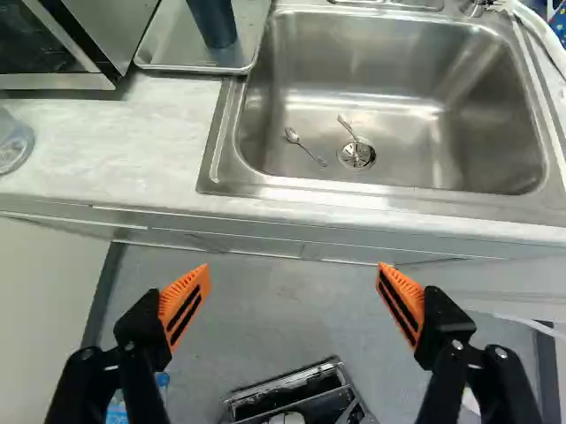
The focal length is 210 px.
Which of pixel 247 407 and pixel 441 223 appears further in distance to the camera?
pixel 247 407

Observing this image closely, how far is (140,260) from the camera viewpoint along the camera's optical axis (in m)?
1.066

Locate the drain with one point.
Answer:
[357,155]

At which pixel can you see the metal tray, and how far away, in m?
[191,58], 0.415 m

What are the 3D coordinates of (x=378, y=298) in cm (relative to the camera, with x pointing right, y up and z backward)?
(42.1, -37.7, -102.0)

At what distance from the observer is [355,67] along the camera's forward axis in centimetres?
51.3

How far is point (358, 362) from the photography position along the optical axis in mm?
959

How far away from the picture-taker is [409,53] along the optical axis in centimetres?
46.8

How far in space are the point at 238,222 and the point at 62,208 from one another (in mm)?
356

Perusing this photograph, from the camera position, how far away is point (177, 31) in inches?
17.51

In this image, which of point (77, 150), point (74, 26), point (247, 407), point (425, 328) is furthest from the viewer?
point (247, 407)

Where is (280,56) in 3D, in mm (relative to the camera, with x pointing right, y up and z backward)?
(-24, 390, -498)

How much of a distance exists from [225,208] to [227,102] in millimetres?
208

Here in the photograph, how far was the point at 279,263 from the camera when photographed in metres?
1.072

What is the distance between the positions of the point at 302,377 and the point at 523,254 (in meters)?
0.949

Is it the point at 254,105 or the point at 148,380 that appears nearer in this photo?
the point at 148,380

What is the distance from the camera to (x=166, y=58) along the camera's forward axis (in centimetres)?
41.8

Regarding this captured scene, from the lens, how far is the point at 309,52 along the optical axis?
0.492 meters

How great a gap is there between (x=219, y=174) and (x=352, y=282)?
89.3 cm
